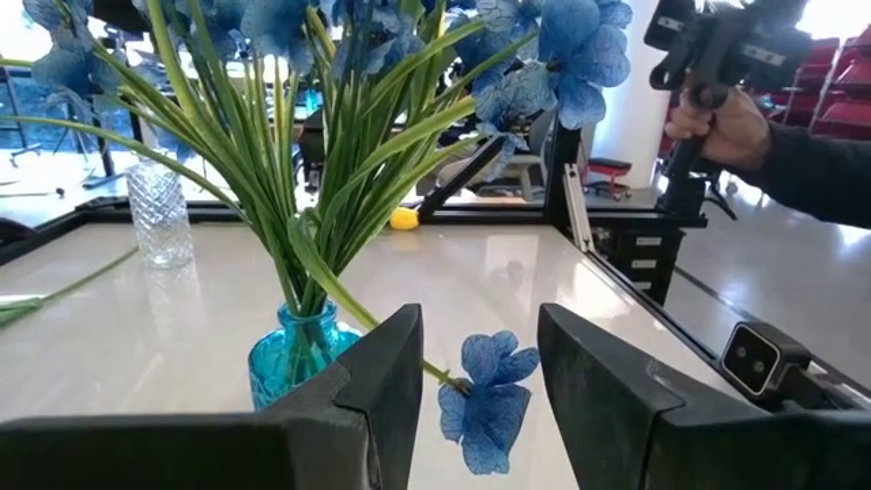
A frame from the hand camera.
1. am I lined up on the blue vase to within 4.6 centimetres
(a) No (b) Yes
(a)
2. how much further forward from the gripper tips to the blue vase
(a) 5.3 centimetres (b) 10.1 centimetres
(b)
